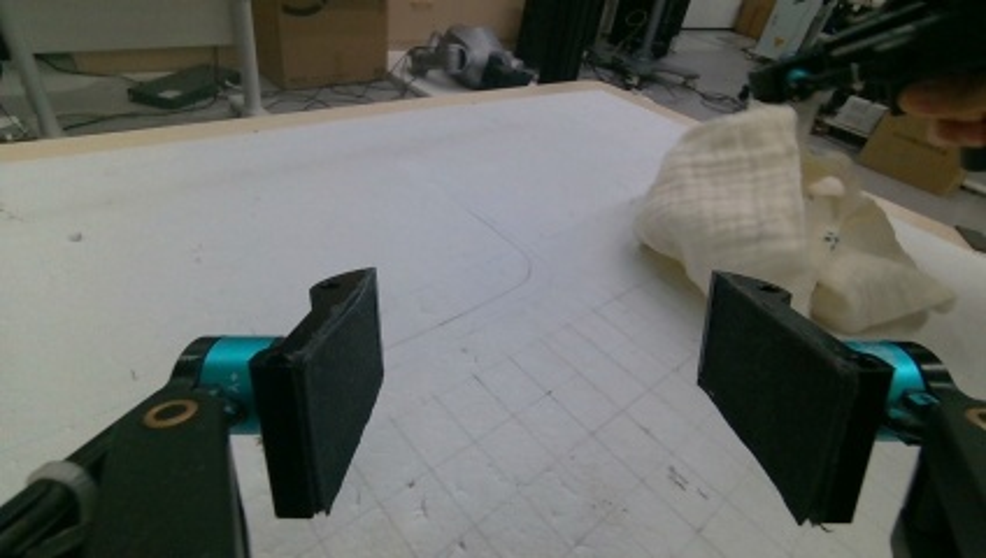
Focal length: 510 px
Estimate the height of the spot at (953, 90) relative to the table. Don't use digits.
one hundred twenty-one millimetres
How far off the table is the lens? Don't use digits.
one hundred fifty-six millimetres
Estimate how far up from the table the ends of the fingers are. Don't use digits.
eighty-seven millimetres
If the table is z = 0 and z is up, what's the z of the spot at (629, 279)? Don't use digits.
zero millimetres
